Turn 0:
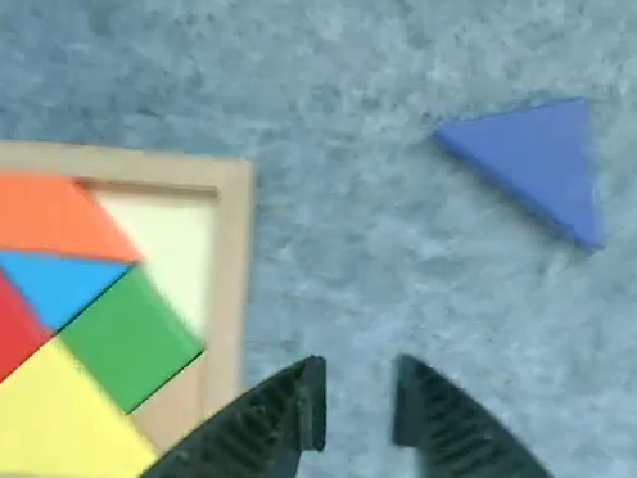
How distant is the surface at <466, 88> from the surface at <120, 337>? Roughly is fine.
6 inches
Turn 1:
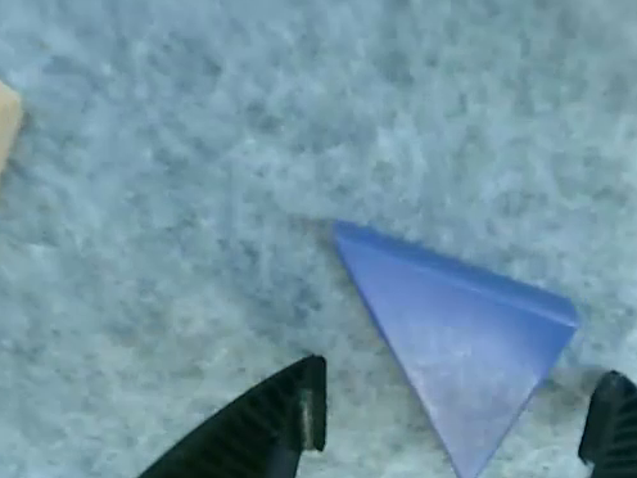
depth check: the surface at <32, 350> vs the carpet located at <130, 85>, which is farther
the surface at <32, 350>
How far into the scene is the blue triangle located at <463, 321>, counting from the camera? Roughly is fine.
4 inches
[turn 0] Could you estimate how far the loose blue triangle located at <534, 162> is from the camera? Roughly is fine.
7 inches
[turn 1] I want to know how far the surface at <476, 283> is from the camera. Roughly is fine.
4 inches
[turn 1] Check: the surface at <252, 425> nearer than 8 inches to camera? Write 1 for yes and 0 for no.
1
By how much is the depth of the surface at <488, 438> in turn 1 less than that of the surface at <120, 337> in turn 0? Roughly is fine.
3 inches
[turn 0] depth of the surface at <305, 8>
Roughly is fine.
8 inches
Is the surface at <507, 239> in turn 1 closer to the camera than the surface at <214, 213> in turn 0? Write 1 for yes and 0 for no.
1
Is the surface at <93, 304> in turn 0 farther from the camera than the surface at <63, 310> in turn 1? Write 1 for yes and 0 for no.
1
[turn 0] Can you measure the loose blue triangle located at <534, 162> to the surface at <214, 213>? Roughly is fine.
4 inches
